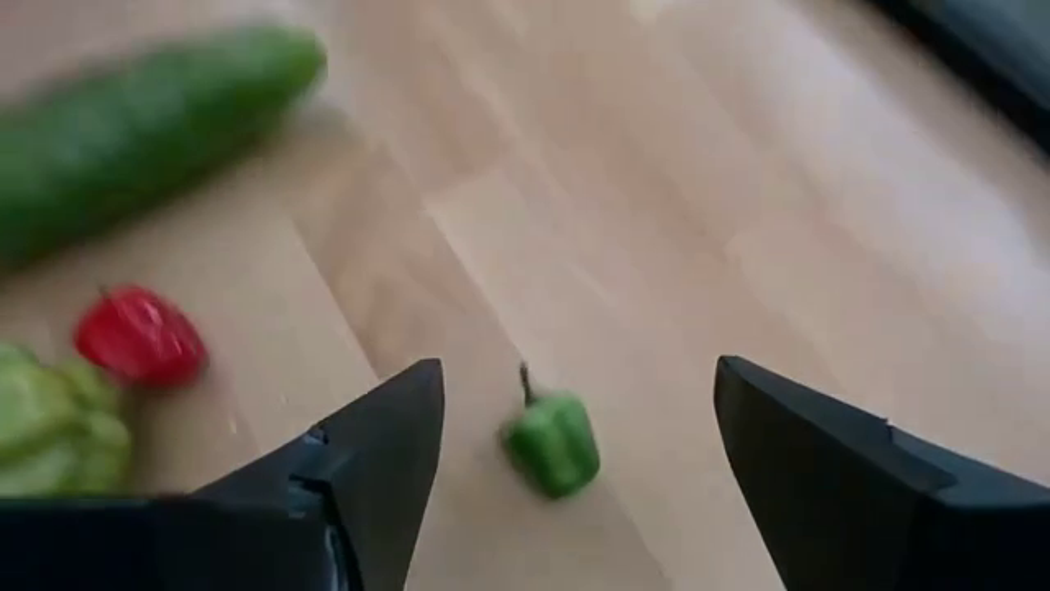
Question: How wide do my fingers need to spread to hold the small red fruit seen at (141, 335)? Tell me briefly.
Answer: That'd be about 29 mm.

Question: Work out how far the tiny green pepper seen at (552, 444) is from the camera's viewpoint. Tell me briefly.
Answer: Approximately 176 mm.

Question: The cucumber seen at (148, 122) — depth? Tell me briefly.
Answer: 190 mm.

